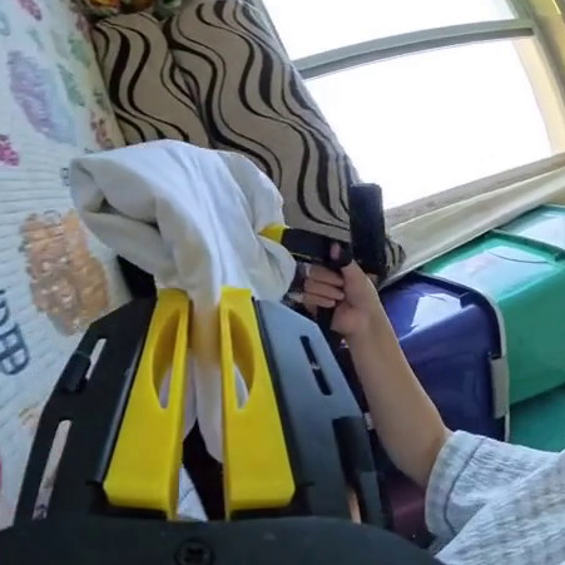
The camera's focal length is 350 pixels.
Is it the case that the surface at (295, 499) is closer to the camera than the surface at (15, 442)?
yes
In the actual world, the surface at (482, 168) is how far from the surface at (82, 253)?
1386 millimetres
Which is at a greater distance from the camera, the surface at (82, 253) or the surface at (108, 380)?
the surface at (82, 253)
